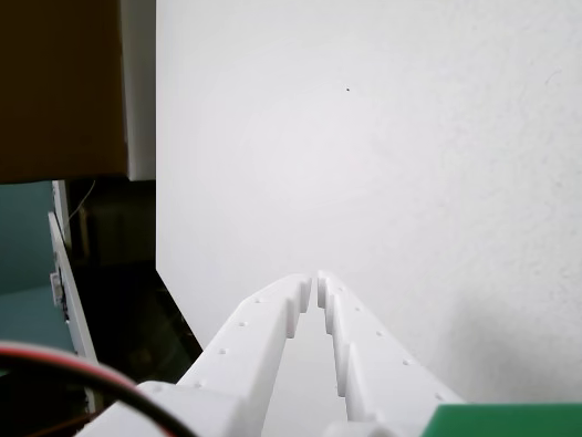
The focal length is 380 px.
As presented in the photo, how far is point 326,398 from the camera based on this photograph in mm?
243

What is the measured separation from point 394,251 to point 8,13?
2.076 ft

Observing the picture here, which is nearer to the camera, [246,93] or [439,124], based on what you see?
[439,124]

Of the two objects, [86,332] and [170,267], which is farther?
[86,332]

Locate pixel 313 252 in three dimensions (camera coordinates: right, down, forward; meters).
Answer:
(0.014, 0.021, 0.230)

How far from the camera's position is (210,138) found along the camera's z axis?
315mm

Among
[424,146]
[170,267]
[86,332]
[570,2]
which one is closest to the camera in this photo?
[570,2]

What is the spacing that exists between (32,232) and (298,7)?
3133mm

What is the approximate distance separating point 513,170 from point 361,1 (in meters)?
0.101

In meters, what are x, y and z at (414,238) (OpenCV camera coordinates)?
(0.055, 0.009, 0.169)

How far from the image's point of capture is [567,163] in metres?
0.119

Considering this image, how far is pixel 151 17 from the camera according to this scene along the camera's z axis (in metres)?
0.617

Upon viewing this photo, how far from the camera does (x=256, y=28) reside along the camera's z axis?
240mm

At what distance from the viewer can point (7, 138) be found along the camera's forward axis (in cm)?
59.4

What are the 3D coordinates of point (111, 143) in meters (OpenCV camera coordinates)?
(-0.316, -0.132, 0.685)

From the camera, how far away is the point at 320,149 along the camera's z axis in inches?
8.28

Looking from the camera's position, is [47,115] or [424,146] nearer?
[424,146]

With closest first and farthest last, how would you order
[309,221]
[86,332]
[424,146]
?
[424,146] < [309,221] < [86,332]

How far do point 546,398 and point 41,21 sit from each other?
2.311ft

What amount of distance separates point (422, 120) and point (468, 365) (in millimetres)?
103

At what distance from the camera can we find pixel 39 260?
2832mm

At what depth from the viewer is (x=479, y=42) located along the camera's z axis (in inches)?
5.32

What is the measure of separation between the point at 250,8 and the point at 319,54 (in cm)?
7.3
